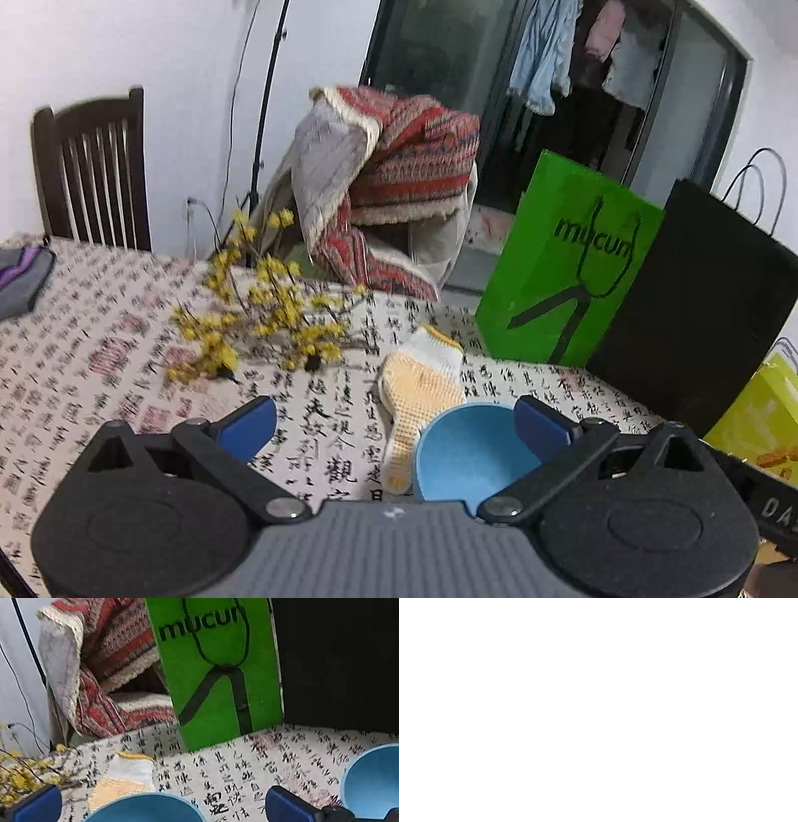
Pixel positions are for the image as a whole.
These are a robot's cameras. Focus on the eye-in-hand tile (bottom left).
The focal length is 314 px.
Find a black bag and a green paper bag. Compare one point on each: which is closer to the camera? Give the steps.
Black bag: at (349, 621), depth ≈ 35.7 cm
Green paper bag: at (216, 652), depth ≈ 43.7 cm
Depths: 35.7 < 43.7
Closer to the camera: black bag
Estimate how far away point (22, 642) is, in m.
1.570
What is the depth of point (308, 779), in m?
0.381
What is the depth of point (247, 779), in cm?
41.8
